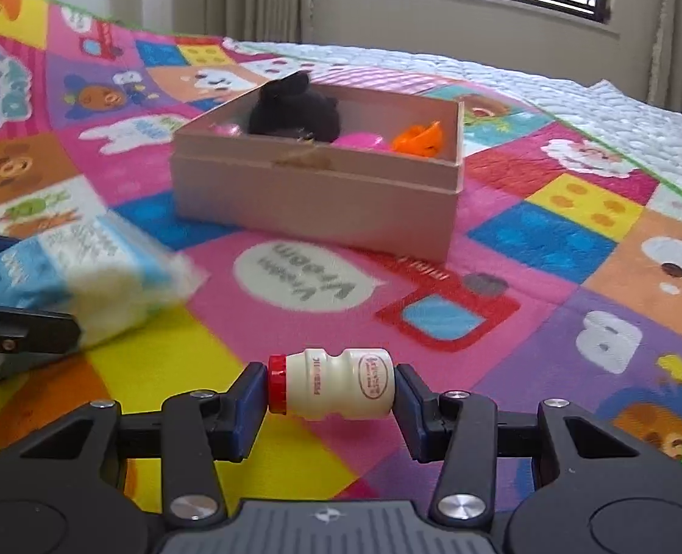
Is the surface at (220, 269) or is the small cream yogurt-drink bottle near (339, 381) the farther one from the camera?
The surface at (220, 269)

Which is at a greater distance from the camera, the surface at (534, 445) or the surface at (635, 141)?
The surface at (635, 141)

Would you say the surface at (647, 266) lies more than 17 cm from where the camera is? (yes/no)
Yes

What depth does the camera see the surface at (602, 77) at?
181.3 cm

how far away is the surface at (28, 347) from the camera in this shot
14.8 cm

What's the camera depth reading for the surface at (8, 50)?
46.4 cm

